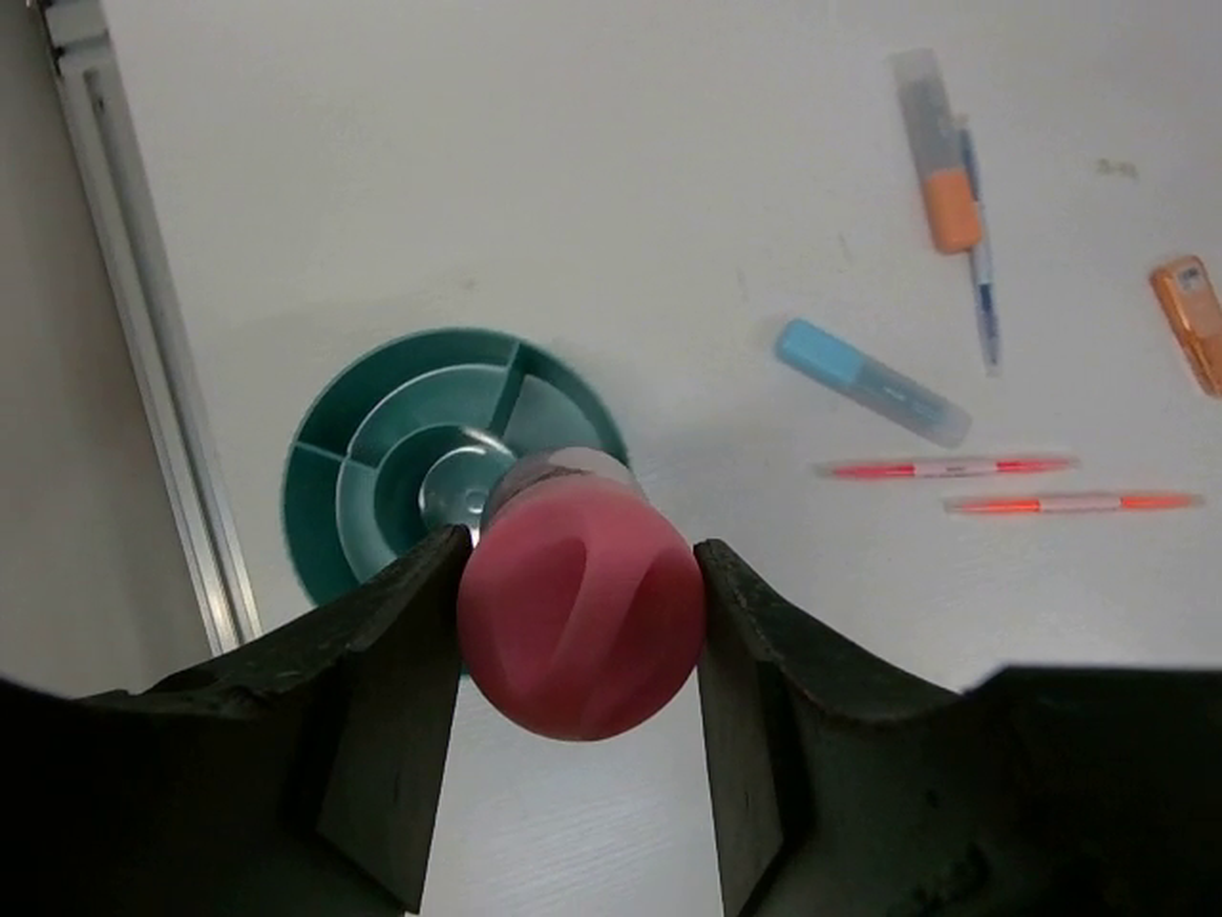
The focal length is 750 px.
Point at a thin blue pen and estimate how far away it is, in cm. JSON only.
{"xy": [982, 258], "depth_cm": 43.0}
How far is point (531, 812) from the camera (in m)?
0.404
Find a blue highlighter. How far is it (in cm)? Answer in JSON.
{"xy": [808, 348], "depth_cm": 40.9}
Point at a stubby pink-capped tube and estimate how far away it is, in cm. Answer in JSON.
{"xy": [583, 587], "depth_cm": 12.1}
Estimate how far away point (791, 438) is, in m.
0.423
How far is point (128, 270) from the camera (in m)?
0.426
